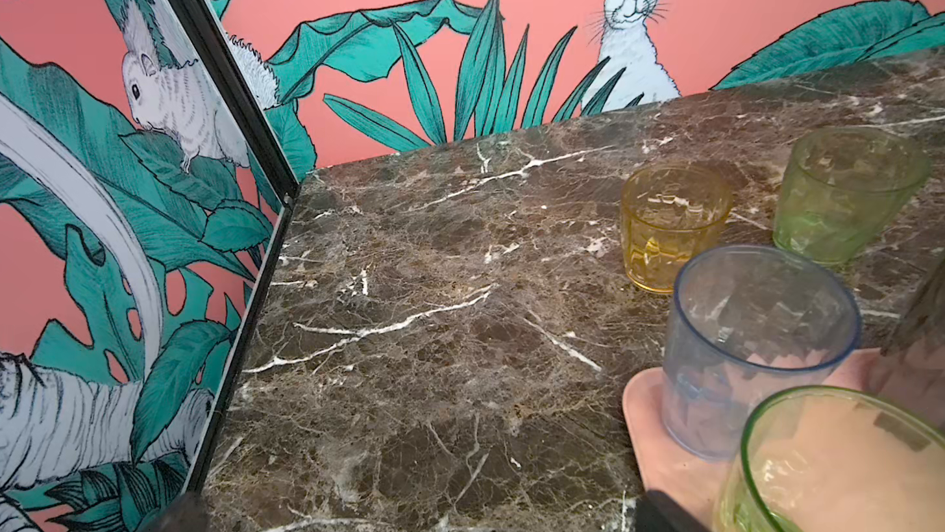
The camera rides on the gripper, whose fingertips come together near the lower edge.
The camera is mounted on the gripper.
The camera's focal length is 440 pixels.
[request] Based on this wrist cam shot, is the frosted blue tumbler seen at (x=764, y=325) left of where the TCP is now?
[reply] Nope
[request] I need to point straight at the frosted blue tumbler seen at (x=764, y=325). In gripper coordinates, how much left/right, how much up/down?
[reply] 8.6 inches to the right, 2.6 inches down
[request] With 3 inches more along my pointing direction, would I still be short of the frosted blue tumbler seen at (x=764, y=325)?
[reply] Yep
